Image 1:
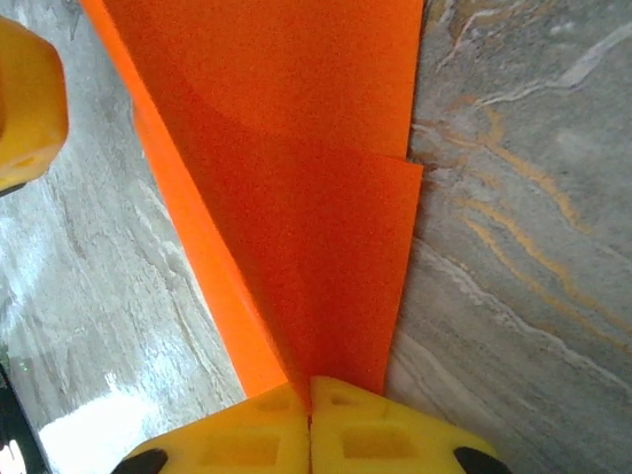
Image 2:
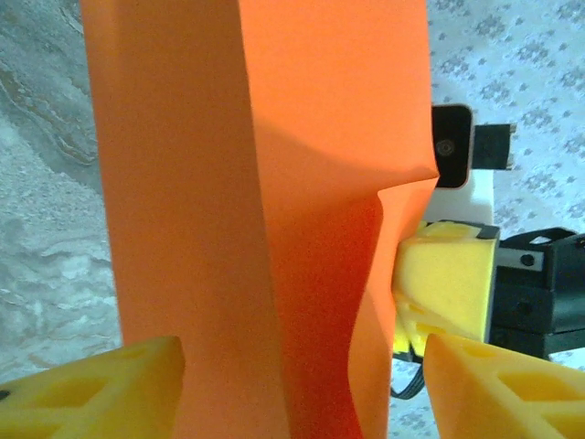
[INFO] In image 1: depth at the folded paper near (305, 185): 8.7 cm.
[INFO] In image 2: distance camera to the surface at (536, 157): 60.5 cm.
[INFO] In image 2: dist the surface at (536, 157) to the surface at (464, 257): 61.8 cm.
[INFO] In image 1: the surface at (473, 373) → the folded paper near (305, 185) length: 4.5 cm.
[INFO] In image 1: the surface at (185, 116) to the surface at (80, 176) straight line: 10.7 cm.
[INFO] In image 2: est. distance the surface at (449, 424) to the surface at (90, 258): 26.2 cm.
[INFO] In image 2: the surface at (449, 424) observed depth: 7.9 cm.
